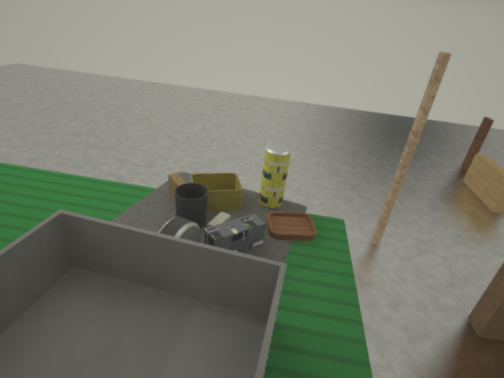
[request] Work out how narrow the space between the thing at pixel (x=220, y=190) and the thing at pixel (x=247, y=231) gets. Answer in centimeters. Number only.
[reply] 8.7
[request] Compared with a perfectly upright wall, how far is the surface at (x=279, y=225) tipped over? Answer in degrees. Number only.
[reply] 90
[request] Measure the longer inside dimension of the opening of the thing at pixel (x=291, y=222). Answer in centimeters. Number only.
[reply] 8.2
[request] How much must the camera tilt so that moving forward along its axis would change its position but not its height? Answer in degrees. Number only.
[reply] 30
